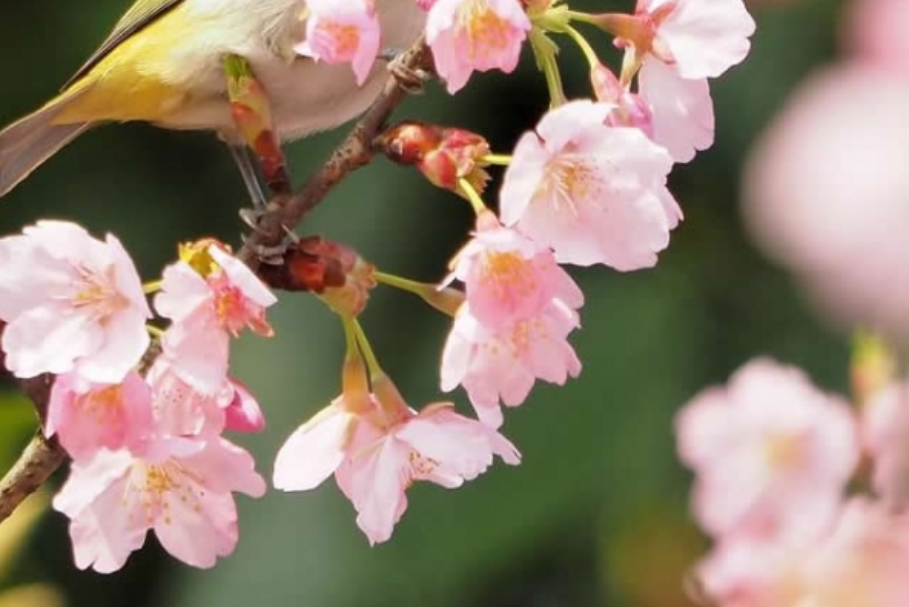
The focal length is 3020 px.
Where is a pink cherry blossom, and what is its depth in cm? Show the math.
Position in the image: (386, 454)
Endpoints: (275, 466), (515, 447)
Size in the image = sqrt((515 - 275)**2 + (466 - 447)**2) = 241 px
Actual size ~ 3.1 cm
Distance from the camera = focal length * actual size / size in the image = 3020 * 3.1 / 241 = 38.8 cm
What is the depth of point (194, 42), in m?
0.487
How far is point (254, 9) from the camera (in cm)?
48.1
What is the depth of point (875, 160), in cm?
26.5
